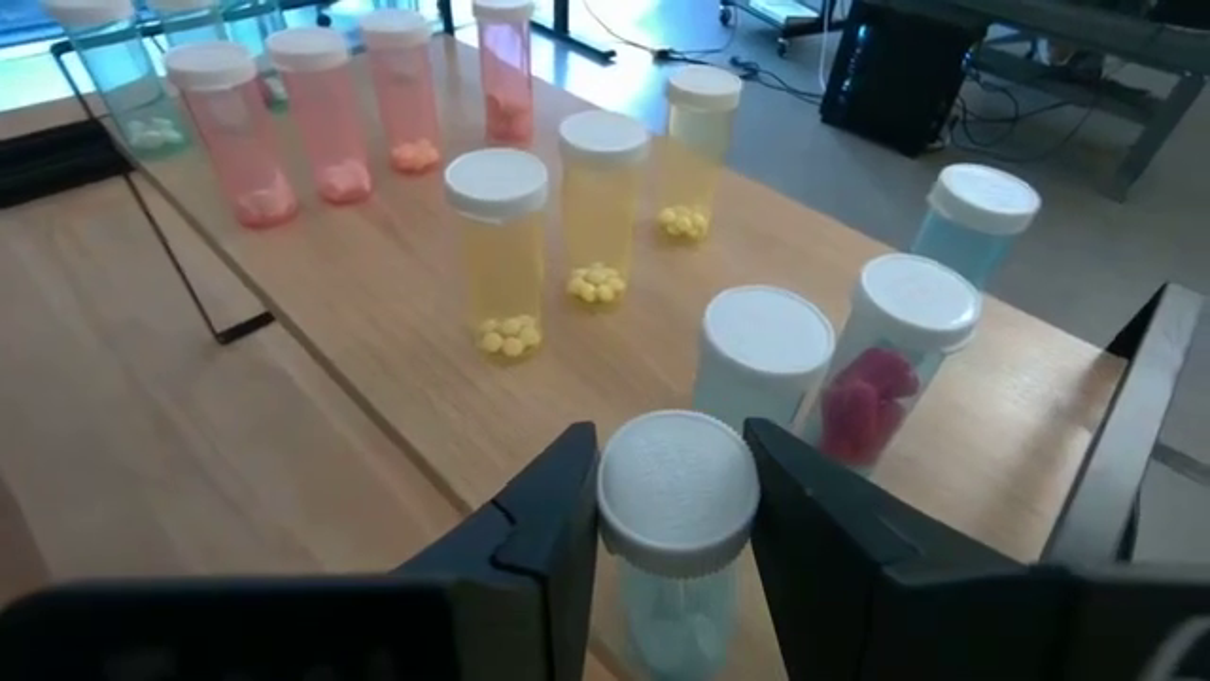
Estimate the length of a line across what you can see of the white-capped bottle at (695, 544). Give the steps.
Actual size ≈ 2.1 cm
Edges: (605, 544), (745, 544)
Size in pixels = 745 − 605 = 140 px
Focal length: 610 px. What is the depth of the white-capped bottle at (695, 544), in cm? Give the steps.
Distance from the camera = focal length × actual size ÷ size in pixels = 610 × 2.1 ÷ 140 = 9.2 cm
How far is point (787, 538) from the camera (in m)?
0.081
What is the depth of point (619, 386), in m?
0.191
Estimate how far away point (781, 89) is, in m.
2.858
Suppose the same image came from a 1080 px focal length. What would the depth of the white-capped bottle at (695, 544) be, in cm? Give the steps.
Distance from the camera = focal length × actual size ÷ size in pixels = 1080 × 2.1 ÷ 140 = 16.2 cm
